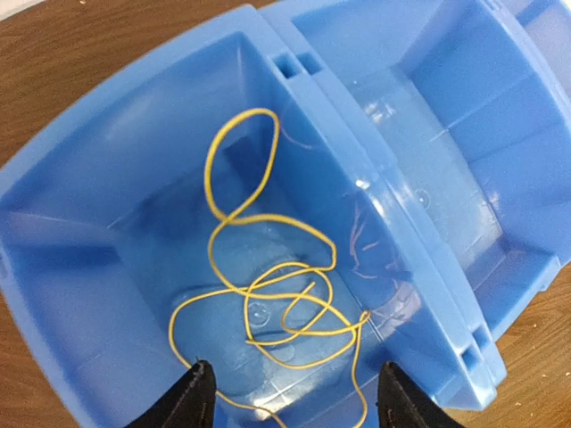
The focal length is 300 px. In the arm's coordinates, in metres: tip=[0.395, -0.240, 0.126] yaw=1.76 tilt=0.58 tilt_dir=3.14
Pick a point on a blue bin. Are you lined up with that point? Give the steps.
Blue bin: at (423, 111)
Going straight down, the gripper lands at: (276, 321)
Error right in the picture ≈ 0.124 m
Error up in the picture ≈ 0.169 m
Picture right, in the arm's axes = (cos(yaw), sin(yaw)) = (cos(1.76), sin(1.76)) = (-0.188, 0.982)
Picture up, in the arm's axes = (-sin(yaw), cos(yaw)) = (-0.982, -0.188)
Move = error right * picture right + error up * picture up = 0.124 * (-0.188, 0.982) + 0.169 * (-0.982, -0.188) = (-0.189, 0.090) m
Target = tip + move = (0.395, -0.240) + (-0.189, 0.090) = (0.206, -0.150) m
Distance to move = sqrt((-0.189)^2 + 0.090^2) = 0.209 m
Lined up (within 0.02 m)? 0.209 >= 0.02, so no
